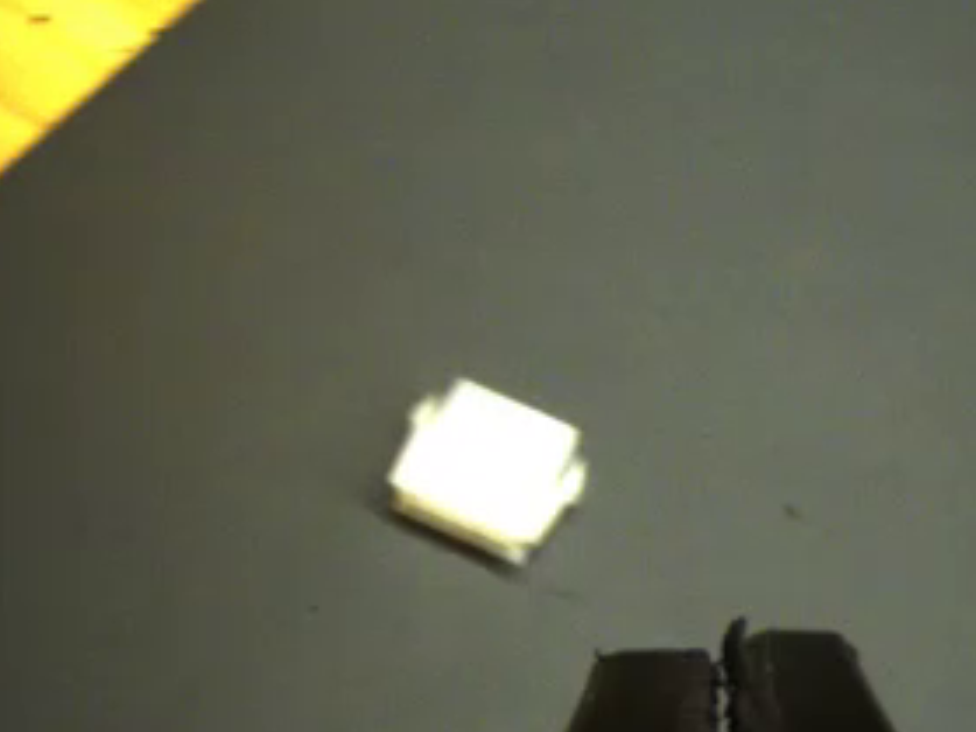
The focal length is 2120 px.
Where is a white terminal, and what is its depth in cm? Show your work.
Position in the image: (488, 474)
Edges: (409, 436), (569, 506)
Apparent span = sqrt((569 - 409)^2 + (506 - 436)^2) = 175 px
Actual span: about 2.5 cm
Distance = focal length * actual span / apparent span = 2120 * 2.5 / 175 = 30.3 cm
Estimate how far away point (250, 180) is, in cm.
32.6
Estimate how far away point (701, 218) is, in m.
0.331
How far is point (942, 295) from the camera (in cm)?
32.8
